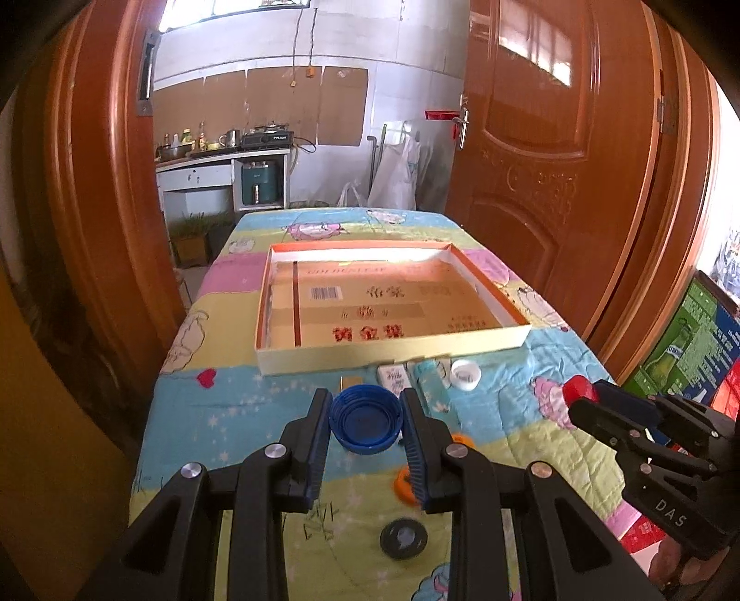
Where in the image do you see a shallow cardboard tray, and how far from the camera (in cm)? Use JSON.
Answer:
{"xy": [480, 341], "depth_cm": 28.5}

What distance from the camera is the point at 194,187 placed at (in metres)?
1.35

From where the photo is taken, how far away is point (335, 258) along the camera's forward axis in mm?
435

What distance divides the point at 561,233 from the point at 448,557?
2.483 feet

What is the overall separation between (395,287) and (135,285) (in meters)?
0.31

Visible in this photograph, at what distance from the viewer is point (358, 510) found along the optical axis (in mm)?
164

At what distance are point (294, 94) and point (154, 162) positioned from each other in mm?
1999

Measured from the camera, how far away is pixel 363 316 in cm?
32.3

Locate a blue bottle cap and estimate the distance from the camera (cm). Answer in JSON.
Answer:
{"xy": [366, 421], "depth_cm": 11.4}

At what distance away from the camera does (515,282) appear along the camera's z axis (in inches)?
17.96

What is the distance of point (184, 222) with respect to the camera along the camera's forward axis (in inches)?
63.89

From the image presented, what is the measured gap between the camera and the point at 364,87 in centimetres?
156.5

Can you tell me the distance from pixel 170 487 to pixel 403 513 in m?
0.16

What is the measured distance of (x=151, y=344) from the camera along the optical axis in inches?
9.04

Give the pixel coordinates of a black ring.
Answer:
[403, 538]

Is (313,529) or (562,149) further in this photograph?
(562,149)

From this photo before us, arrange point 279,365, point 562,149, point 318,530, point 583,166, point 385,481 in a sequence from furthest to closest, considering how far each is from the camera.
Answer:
point 562,149 → point 583,166 → point 279,365 → point 385,481 → point 318,530

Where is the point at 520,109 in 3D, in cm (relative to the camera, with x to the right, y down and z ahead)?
(47.3, -66.3, 59.7)

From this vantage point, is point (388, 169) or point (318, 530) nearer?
point (318, 530)

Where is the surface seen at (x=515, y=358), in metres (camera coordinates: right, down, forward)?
(0.169, 0.040, 0.292)
